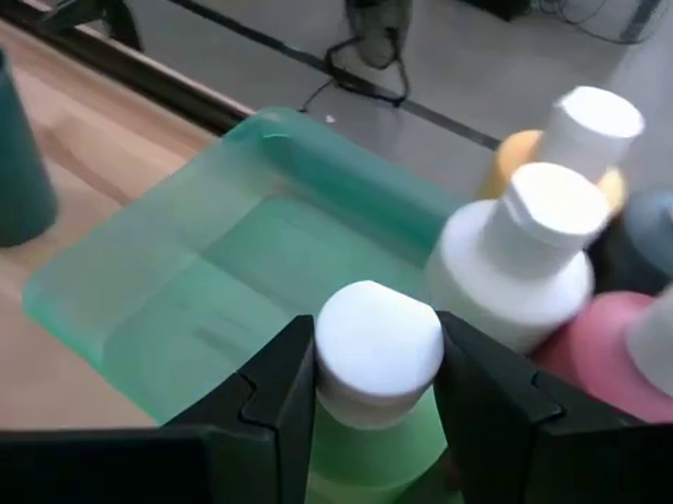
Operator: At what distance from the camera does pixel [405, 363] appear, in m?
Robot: 0.088 m
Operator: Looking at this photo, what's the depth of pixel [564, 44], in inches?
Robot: 91.1 in
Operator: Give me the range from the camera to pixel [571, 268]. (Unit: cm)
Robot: 13.8 cm
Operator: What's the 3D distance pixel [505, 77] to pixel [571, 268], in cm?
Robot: 220.6 cm
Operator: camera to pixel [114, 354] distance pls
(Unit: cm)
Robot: 25.4 cm
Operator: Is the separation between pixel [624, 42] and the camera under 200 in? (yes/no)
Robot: Yes
